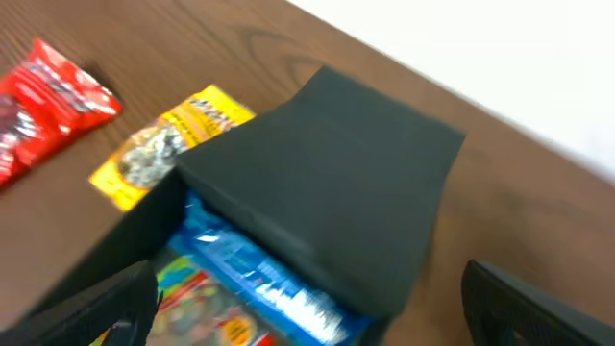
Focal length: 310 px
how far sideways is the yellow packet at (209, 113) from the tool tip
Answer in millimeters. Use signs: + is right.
-101
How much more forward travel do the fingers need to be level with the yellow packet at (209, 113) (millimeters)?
251
